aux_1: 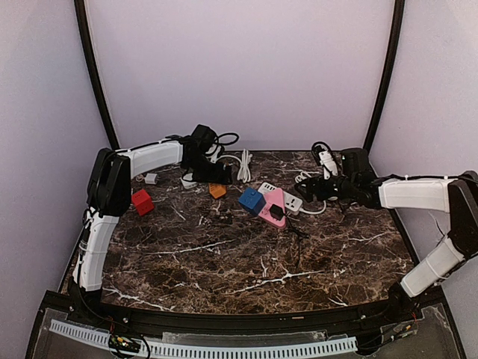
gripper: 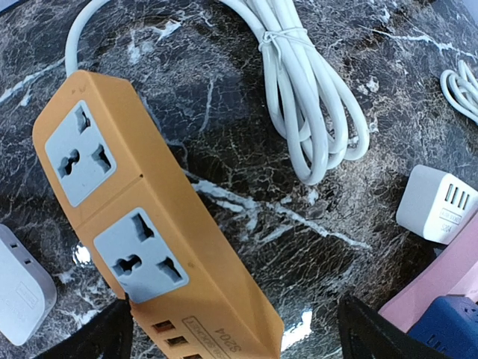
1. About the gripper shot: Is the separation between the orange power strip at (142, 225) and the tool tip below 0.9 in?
Nope
